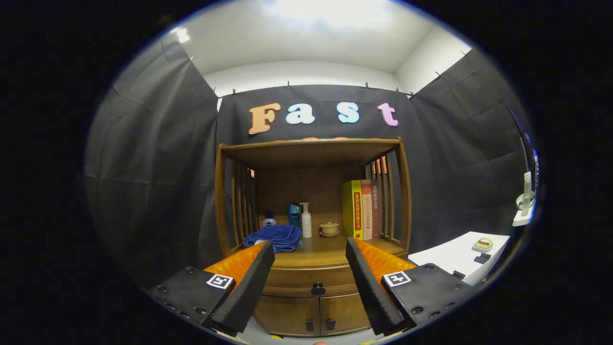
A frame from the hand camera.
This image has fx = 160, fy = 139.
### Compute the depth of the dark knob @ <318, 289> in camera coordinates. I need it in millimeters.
348 mm

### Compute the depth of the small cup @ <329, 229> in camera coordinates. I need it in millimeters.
665 mm

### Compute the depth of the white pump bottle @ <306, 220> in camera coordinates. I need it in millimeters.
706 mm

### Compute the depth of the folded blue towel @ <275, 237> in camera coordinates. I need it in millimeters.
511 mm

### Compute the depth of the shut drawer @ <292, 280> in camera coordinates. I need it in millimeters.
364 mm

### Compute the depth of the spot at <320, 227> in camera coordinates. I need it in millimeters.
742 mm

